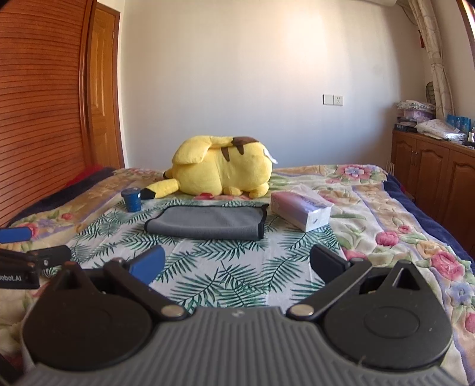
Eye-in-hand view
Weighing the yellow plush toy against the tissue pack for camera distance, the nearer is the tissue pack.
From the viewpoint of this photo, the small blue cup is 61.8cm away.
From the viewpoint of this photo, the grey towel is 54.6cm away.
In camera coordinates, the bedspread @ <269, 271> has a depth of 38.3cm.
